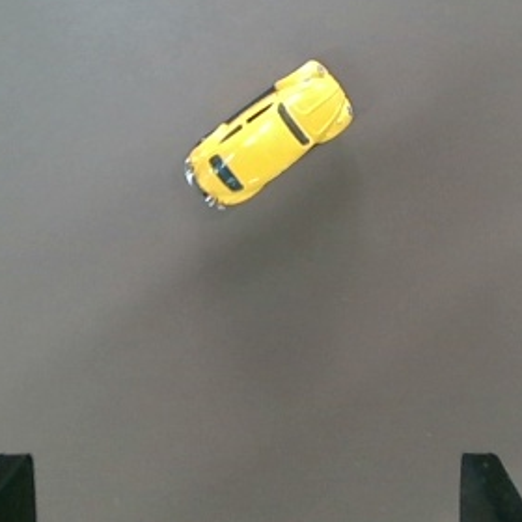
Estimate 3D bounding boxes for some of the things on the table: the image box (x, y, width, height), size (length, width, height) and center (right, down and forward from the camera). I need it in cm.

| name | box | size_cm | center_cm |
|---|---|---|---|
| yellow toy car | [185, 60, 167, 149] | [10.6, 4.5, 3.4] | [0.4, -7.6, 44.1] |

